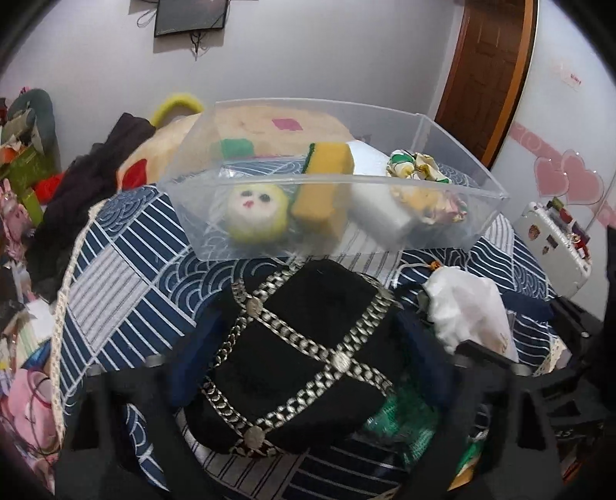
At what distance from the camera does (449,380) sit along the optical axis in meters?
0.059

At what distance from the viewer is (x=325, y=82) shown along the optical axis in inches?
51.99

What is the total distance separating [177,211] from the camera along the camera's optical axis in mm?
121

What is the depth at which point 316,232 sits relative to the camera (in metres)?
0.156

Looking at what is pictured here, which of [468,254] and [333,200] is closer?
[333,200]

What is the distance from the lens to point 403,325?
0.310 feet

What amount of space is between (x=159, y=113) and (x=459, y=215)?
154.8cm

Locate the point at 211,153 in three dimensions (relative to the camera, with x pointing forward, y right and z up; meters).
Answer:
(0.200, -0.093, 0.091)

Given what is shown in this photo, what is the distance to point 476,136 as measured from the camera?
1418 millimetres

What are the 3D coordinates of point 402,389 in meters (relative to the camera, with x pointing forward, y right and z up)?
(0.092, 0.044, -0.067)

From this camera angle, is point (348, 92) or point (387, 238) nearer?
point (387, 238)

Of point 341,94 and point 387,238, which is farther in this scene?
point 341,94

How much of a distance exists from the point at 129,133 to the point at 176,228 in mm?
644

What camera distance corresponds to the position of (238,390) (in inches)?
3.30

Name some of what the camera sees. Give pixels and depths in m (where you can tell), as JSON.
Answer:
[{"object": "yellow sponge", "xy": [327, 169]}, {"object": "printed scrunchie", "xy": [416, 169], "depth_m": 0.191}, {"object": "clear bin", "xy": [454, 215]}, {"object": "white roll", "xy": [381, 208], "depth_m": 0.144}, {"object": "black chain-trimmed pouch", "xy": [300, 358]}]

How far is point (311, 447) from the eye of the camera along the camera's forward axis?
0.221 feet

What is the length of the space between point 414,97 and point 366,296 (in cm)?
222.7

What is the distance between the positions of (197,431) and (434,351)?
0.332ft
